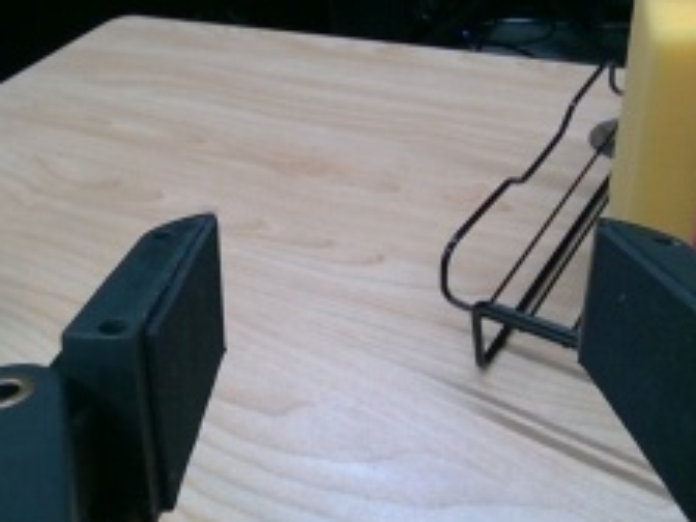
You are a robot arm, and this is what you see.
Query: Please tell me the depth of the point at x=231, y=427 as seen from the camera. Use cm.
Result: 29.8
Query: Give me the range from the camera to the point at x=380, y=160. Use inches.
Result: 17.1
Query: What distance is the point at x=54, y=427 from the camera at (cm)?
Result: 6.2
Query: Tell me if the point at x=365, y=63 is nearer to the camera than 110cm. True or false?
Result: true
